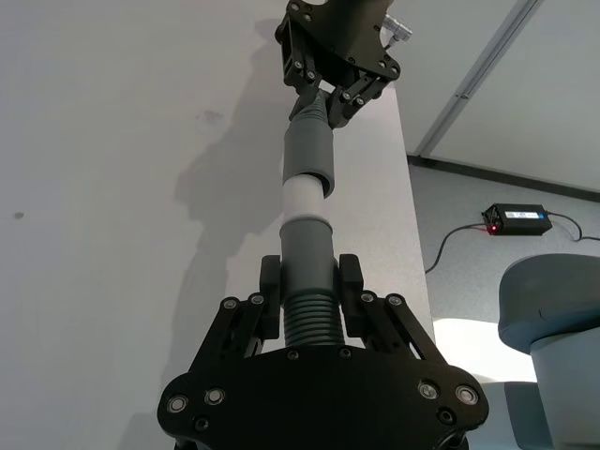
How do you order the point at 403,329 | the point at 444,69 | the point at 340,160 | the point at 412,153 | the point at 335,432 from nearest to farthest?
the point at 335,432 → the point at 403,329 → the point at 340,160 → the point at 444,69 → the point at 412,153

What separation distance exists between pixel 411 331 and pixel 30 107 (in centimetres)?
36.8

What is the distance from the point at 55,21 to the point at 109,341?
14.83 inches

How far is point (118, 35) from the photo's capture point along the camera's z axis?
428 mm

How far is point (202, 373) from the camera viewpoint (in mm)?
120

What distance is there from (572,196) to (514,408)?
192.3cm

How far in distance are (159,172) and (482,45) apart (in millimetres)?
1378

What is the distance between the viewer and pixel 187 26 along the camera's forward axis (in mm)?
487

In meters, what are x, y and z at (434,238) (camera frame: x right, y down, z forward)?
(0.596, 0.054, 1.625)

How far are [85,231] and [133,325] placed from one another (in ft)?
0.28

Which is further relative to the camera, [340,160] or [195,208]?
[340,160]

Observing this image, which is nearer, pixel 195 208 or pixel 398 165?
pixel 195 208

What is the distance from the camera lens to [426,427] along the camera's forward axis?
10.3cm

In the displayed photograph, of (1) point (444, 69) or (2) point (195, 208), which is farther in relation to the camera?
(1) point (444, 69)

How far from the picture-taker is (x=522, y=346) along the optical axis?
0.51 meters

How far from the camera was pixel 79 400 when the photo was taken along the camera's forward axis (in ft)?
0.69

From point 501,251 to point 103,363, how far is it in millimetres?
1832

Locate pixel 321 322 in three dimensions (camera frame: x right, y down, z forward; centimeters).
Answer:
(0.9, 4.1, 15.7)

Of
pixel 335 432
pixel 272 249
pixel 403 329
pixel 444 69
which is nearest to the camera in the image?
pixel 335 432

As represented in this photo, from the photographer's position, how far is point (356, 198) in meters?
0.38

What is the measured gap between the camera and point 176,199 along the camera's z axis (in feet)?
1.05

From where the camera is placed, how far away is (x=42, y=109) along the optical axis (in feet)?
1.08

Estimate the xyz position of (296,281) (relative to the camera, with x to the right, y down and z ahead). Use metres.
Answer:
(-0.001, 0.025, 0.167)
